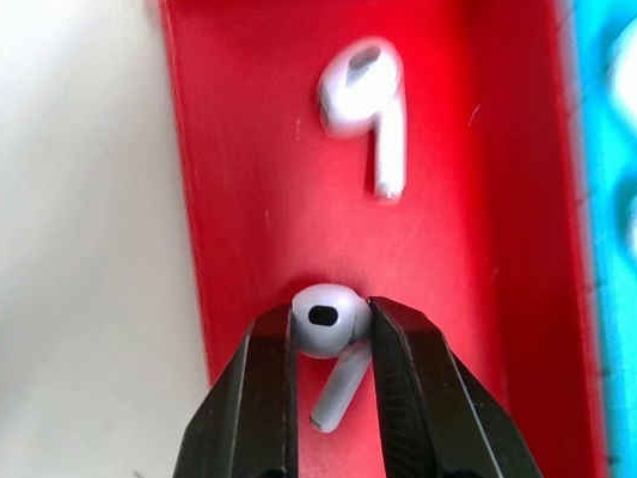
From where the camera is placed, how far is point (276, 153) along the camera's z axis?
0.12m

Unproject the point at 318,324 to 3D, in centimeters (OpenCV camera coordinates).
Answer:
(0.0, 1.8, 9.6)

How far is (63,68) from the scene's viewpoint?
0.408ft

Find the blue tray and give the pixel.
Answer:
[598, 149]

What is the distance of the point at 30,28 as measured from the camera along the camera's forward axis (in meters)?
0.12

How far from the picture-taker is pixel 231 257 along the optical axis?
116mm

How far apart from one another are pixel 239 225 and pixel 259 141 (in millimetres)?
21

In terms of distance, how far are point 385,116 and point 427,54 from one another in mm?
20

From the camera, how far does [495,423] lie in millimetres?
64

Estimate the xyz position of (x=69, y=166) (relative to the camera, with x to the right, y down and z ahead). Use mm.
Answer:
(-67, -20, 125)

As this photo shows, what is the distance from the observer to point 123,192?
0.12 meters

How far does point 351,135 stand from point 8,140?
92 millimetres

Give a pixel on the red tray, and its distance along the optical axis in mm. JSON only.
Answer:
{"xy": [249, 208], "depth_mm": 116}

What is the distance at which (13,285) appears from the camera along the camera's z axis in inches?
4.88

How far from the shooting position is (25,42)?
124mm

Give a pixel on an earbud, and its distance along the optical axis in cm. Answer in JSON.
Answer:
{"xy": [325, 322], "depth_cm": 9.6}

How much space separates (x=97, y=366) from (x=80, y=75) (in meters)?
0.08
